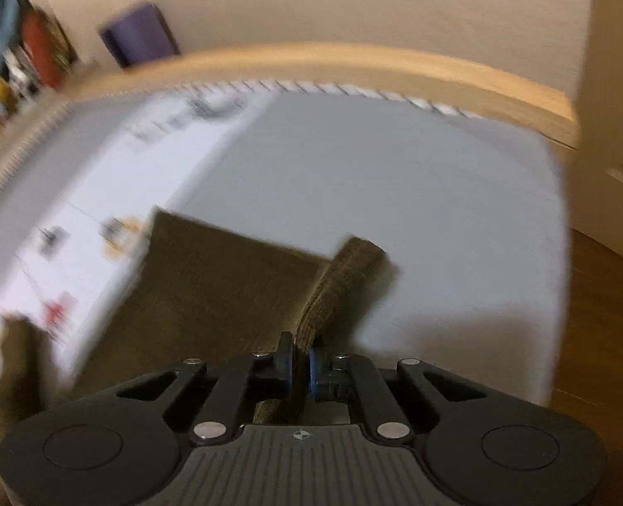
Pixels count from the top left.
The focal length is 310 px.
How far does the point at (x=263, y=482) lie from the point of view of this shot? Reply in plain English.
Around 4.1 centimetres.
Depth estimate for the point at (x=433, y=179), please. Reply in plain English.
The depth is 26.3 centimetres.
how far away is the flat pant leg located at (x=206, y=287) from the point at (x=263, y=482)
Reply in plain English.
They're about 21.6 centimetres apart.
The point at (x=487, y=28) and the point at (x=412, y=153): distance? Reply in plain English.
My estimate is 52.9 centimetres.
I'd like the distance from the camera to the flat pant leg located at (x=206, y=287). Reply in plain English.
It's 24.2 centimetres away.
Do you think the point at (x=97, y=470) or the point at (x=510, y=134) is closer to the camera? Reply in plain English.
The point at (x=97, y=470), I think.
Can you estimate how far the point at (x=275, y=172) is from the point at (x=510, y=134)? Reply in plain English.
It comes to 26.2 centimetres.
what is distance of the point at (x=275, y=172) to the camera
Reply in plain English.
31.2 centimetres, roughly.
